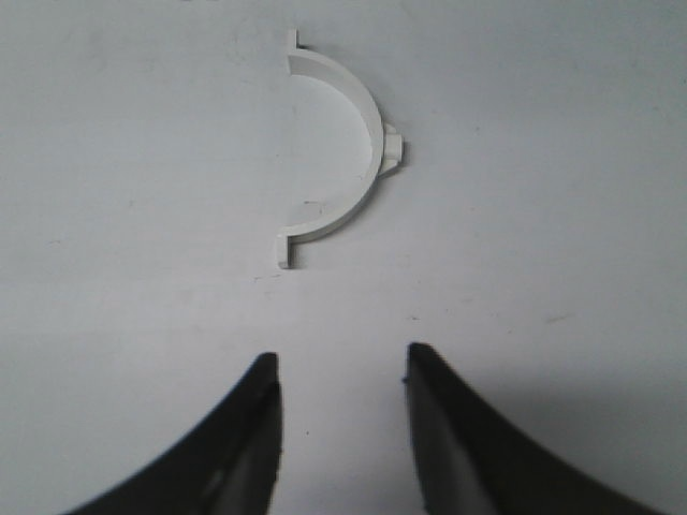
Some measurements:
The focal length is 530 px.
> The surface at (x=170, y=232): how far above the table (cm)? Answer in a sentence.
The surface at (x=170, y=232) is 0.0 cm above the table.
